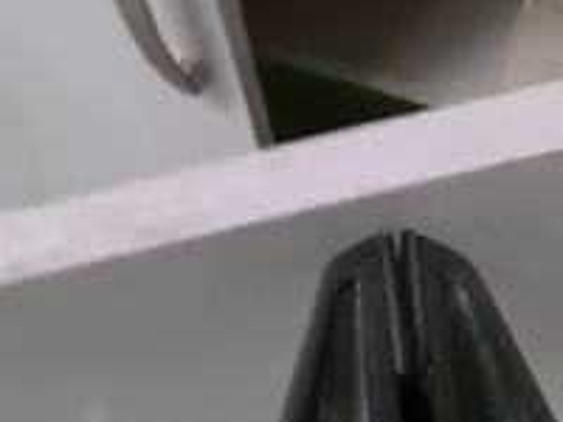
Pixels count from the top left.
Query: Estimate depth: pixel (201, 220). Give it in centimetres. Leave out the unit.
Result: 16.2
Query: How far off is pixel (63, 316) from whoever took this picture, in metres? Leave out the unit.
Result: 0.175
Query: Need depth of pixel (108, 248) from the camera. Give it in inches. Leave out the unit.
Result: 6.4
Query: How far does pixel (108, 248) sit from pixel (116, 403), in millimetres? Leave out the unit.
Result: 55
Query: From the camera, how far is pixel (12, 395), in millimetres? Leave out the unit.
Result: 195
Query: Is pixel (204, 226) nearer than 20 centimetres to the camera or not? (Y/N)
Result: Y
